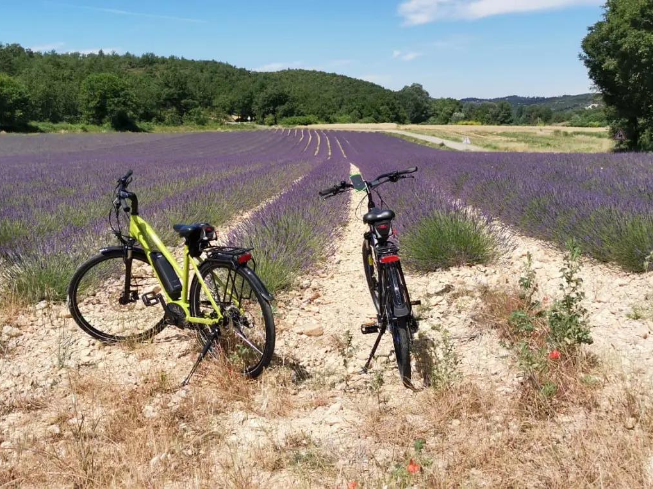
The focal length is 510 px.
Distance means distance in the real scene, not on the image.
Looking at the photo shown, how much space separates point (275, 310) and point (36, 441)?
5.68 ft

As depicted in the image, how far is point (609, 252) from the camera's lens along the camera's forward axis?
164 inches

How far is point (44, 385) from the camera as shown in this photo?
2.53 meters

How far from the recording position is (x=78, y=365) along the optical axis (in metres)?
2.77

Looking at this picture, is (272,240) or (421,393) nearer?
(421,393)

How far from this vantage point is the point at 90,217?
5.81 metres

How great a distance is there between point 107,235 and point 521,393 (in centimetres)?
392

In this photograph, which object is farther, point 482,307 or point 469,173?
point 469,173

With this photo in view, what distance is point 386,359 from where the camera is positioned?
2936 millimetres

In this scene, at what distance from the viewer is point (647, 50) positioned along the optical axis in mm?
18157

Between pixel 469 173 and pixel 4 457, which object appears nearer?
pixel 4 457

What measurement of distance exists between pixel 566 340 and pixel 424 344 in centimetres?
78

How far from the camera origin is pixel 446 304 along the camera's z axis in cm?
369

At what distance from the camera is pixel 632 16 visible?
1916cm

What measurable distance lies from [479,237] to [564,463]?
116 inches

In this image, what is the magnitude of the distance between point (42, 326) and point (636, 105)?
84.7ft

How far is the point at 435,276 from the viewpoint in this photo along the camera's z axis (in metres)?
4.38

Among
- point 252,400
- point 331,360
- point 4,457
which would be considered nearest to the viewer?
point 4,457

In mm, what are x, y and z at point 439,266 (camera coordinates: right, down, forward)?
(991, 194, 4526)

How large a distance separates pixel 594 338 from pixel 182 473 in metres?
2.26

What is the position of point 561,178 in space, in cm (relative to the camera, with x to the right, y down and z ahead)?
(343, -97, 768)

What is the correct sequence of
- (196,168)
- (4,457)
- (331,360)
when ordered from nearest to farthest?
(4,457)
(331,360)
(196,168)

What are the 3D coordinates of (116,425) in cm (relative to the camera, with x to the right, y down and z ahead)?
(-91, 79, 214)
